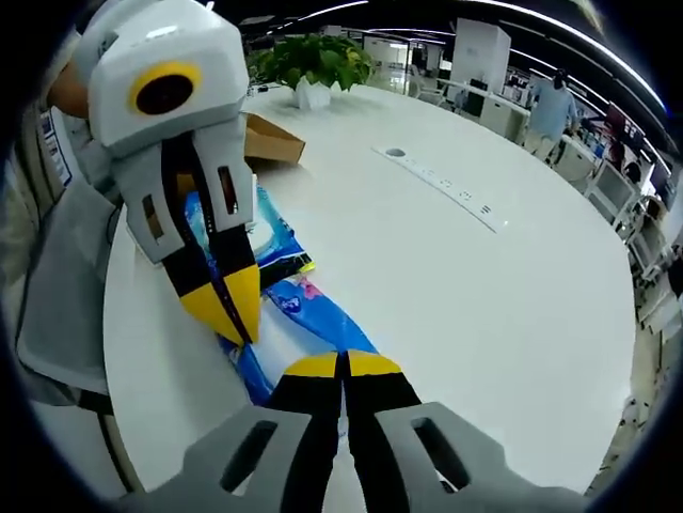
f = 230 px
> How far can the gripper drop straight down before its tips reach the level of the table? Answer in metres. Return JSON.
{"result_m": 0.061}
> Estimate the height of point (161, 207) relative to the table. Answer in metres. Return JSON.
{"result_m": 0.144}
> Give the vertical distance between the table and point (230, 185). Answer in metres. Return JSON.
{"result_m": 0.136}
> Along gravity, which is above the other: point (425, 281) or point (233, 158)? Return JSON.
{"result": "point (233, 158)"}
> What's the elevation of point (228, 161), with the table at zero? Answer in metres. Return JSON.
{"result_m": 0.148}
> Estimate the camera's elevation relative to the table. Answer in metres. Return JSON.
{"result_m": 0.195}
